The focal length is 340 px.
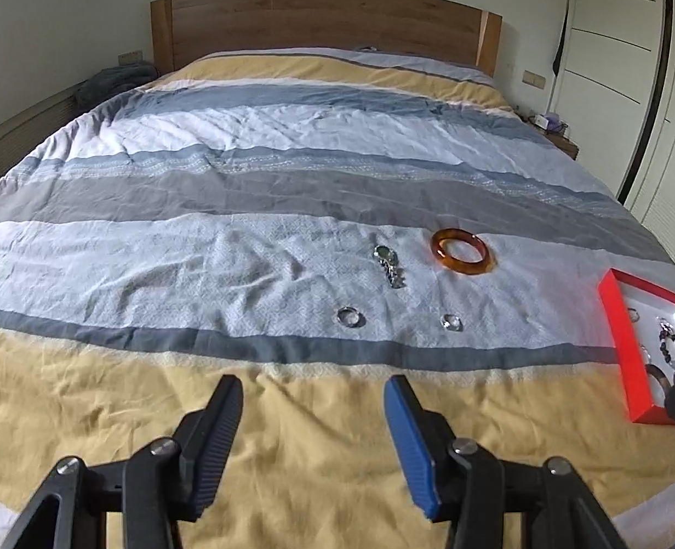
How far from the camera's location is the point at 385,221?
0.418m

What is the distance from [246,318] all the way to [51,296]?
23.6 cm

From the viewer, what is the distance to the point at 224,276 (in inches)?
12.51

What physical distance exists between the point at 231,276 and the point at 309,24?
1624 millimetres

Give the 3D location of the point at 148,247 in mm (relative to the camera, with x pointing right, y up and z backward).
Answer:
(-217, 34, -344)

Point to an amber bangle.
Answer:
(463, 252)

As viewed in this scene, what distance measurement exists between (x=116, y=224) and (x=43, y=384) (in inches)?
9.72

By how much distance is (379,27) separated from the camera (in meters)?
1.368

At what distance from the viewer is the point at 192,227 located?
0.376 meters

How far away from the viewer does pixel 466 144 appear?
2.396 feet

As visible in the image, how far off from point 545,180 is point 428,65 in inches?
38.87

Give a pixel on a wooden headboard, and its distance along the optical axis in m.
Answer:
[325, 23], 1.347 m

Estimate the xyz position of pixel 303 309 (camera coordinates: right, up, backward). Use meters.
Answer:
(-0.030, -0.031, -0.297)

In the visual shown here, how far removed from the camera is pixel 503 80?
5.206 ft

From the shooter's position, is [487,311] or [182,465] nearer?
[182,465]

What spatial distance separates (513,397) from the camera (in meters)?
0.248

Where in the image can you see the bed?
(264, 188)

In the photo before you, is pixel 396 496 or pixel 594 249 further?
pixel 594 249

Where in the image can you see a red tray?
(616, 330)

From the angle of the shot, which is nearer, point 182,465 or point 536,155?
point 182,465

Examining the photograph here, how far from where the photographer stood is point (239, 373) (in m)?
0.243
